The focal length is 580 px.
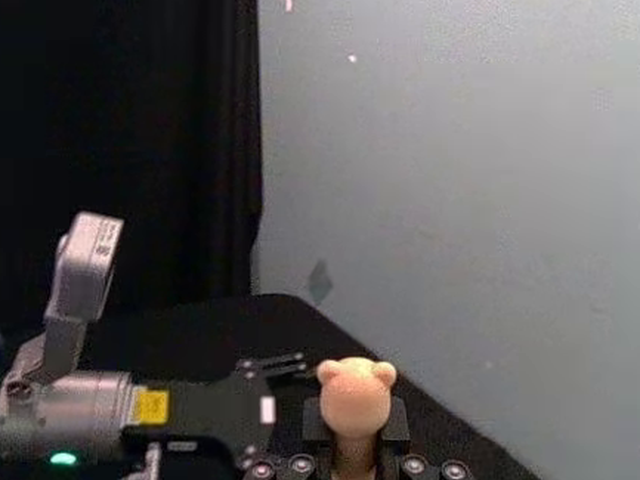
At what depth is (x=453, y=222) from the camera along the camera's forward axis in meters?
0.625

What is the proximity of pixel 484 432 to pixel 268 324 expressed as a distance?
33.9 cm

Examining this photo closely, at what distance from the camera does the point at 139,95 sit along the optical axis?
3.032 ft

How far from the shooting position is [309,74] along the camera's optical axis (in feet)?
2.760

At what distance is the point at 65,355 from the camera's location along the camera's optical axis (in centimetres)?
32.8

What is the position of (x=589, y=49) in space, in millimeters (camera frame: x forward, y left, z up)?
(467, -219, 156)

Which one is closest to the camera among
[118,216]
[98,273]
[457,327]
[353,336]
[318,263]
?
[98,273]

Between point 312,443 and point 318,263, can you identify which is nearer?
point 312,443

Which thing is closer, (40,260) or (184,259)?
(40,260)

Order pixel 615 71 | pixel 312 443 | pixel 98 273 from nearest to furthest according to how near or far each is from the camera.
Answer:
pixel 312 443, pixel 98 273, pixel 615 71

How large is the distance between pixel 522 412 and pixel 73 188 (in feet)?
2.380

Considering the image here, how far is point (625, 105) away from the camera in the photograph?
0.446 metres

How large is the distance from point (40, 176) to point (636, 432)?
0.842 metres

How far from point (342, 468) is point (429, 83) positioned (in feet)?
1.798

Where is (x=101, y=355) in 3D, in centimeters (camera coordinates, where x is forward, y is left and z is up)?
(73.4, 27.4, -14.5)

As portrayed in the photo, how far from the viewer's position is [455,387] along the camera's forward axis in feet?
2.132

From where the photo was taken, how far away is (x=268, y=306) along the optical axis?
884 mm

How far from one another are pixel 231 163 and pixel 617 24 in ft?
2.162

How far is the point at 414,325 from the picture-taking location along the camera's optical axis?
701 mm

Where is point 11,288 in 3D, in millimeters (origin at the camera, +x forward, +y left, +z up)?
(910, 482, -76)

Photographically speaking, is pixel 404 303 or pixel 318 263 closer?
pixel 404 303

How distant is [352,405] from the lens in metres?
0.140

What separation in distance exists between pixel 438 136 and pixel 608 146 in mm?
200
